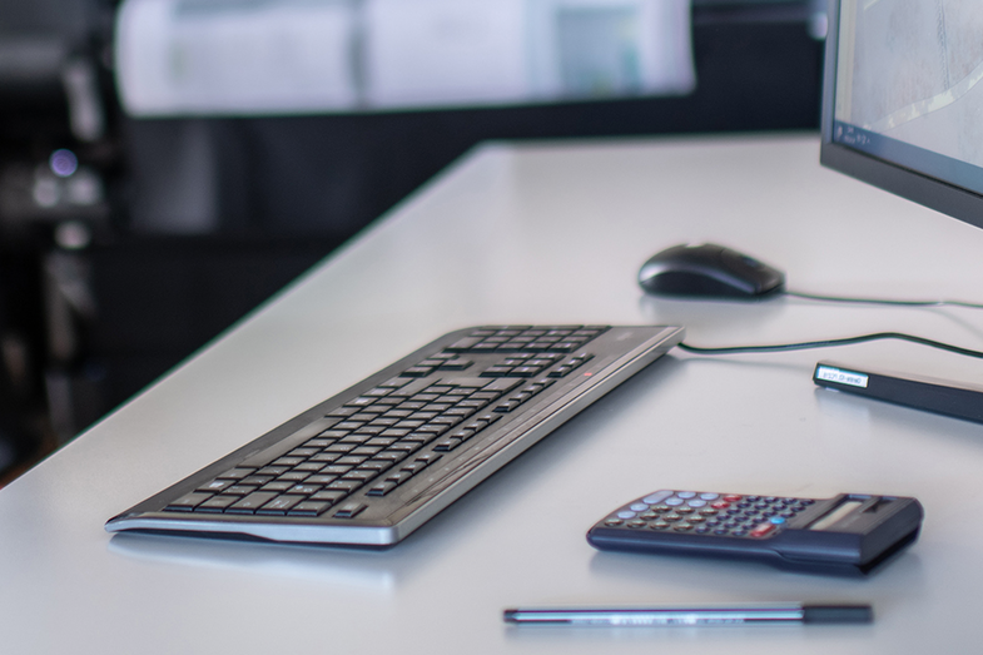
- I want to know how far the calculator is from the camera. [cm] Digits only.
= 68.1
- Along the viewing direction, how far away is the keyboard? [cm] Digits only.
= 78.2
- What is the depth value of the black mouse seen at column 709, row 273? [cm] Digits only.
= 109.6
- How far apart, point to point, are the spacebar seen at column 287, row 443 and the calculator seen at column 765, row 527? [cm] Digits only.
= 25.0
